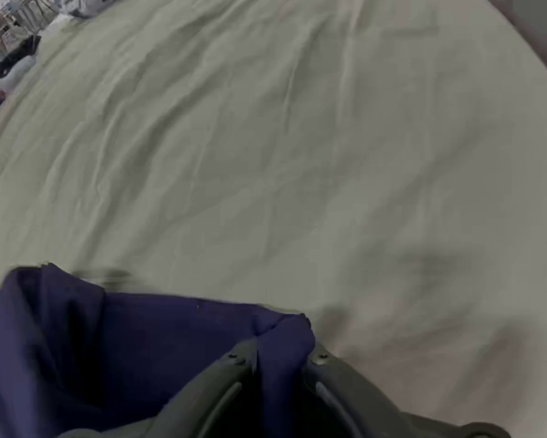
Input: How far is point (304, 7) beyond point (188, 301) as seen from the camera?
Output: 11.0 centimeters.
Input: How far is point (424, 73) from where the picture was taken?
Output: 17.6 centimeters.
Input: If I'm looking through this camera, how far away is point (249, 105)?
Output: 17.4 centimeters.
